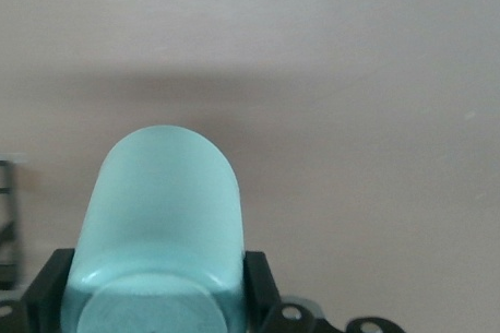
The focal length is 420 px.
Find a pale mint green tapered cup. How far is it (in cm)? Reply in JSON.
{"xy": [152, 307], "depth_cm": 12.2}
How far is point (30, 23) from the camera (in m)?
0.38
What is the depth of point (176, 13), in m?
0.37
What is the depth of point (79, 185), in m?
0.40
